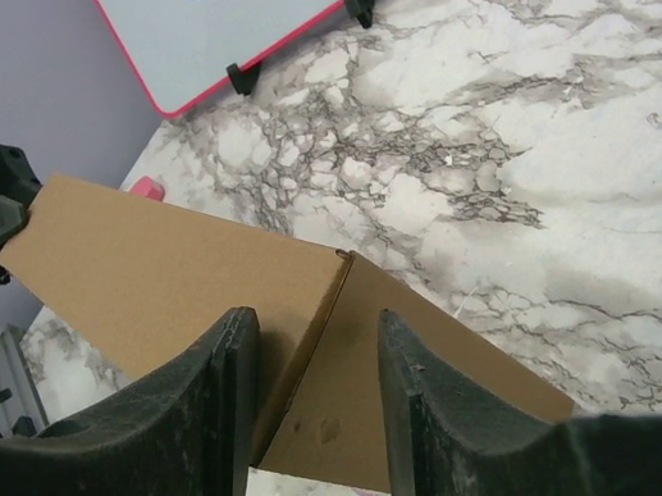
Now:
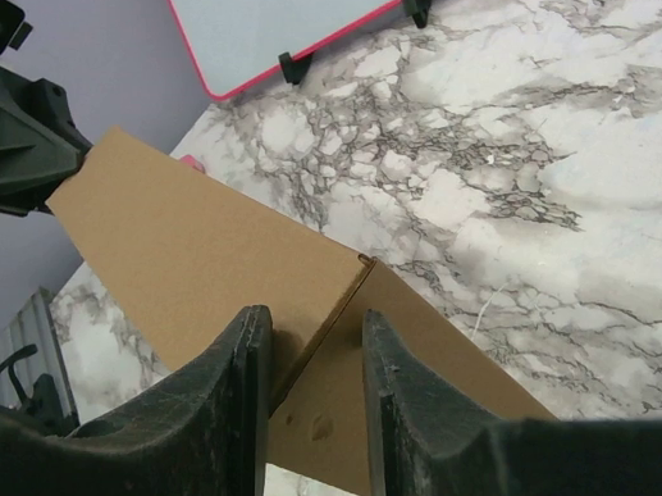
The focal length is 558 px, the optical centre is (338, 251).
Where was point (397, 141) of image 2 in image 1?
[354, 147]
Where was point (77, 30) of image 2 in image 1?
[14, 58]
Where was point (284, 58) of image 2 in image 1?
[232, 69]
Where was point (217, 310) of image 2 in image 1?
hidden
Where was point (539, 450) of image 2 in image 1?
on the gripper
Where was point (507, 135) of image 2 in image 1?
[463, 134]
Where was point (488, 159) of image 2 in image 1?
[446, 160]
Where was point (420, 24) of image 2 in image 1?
[365, 25]
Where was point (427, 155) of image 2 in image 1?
[385, 160]
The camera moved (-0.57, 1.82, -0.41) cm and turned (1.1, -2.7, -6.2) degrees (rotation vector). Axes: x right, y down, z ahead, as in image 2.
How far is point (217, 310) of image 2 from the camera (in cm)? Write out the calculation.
Match in image 1: hidden, so can't triangulate
Depth ~ 17.1 cm
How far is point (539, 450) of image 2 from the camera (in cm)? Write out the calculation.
Match in image 1: it moves with the camera, so can't triangulate
Depth ~ 3.2 cm
